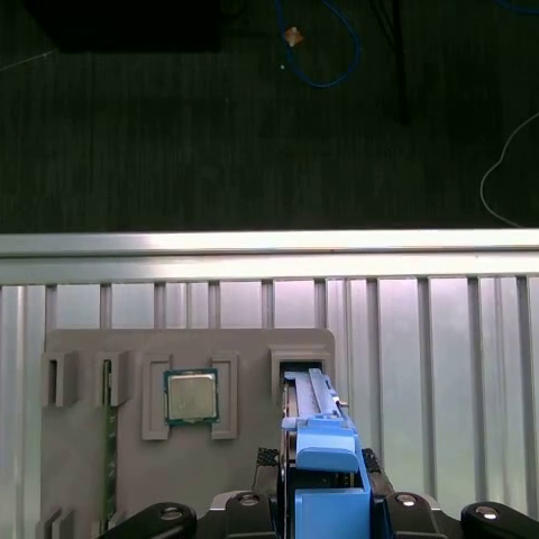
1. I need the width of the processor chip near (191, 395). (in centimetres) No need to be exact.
approx. 4 cm
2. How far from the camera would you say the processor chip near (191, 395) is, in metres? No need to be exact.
approx. 0.30 m
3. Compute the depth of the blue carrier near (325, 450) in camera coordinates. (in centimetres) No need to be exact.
approx. 13 cm
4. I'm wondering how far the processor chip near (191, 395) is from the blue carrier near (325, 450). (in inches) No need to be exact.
approx. 8 in
